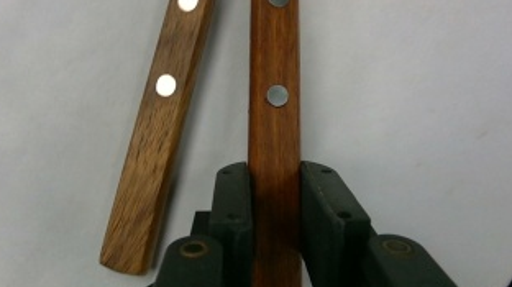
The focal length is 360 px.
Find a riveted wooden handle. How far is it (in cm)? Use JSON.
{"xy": [143, 181], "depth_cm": 11.5}
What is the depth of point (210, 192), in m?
0.122
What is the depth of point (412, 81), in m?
0.117
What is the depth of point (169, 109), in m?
0.114
